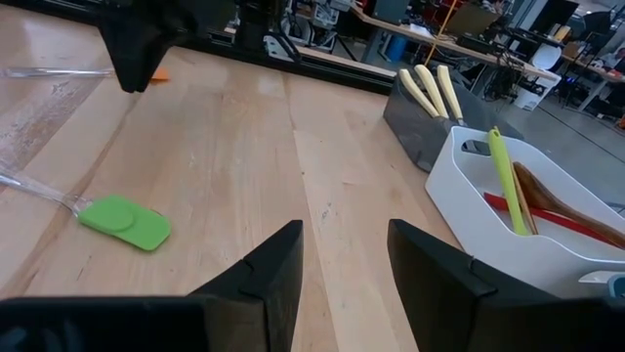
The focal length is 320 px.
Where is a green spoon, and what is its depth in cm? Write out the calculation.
Location: (115, 216)
Edge pixels: (20, 177), (166, 237)
Span in the image = √((166 − 20)² + (237 − 177)²) = 158 px
Physical span ≈ 12.3 cm
Depth = focal length × physical span / span in the image = 320 × 12.3 / 158 = 24.9 cm
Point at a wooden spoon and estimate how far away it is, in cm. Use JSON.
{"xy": [541, 199], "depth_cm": 34.5}
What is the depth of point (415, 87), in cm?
49.7
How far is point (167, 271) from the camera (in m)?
0.22
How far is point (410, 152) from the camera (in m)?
0.46
